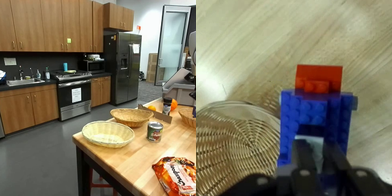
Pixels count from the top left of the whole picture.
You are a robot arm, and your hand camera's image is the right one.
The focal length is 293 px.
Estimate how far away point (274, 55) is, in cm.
30.8
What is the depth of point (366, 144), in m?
0.31
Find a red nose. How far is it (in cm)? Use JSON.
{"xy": [319, 78], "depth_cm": 19.2}
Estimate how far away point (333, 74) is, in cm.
19.0
